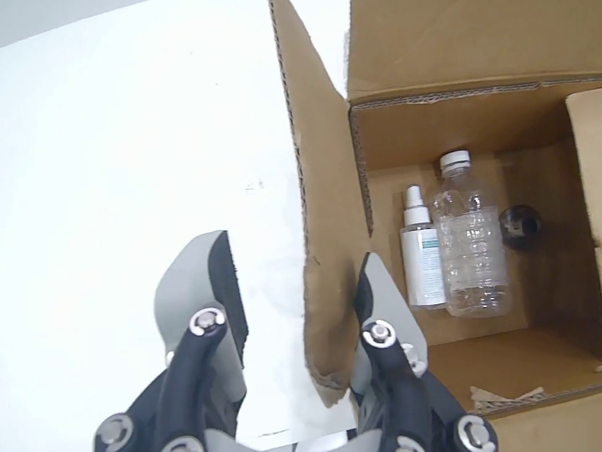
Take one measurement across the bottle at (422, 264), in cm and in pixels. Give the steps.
Physical size ≈ 12.6 cm
Edges: (412, 185), (428, 308)
Size in pixels = sqrt((428 - 412)^2 + (308 - 185)^2) = 124 px
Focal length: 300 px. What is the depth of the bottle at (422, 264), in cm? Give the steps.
Distance from the camera = focal length * physical size / size in pixels = 300 * 12.6 / 124 = 30.5 cm
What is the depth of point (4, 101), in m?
0.328
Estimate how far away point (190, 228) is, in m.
0.333
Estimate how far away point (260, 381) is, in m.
0.336
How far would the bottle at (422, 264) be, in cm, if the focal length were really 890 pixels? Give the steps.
Distance from the camera = focal length * physical size / size in pixels = 890 * 12.6 / 124 = 90.4 cm
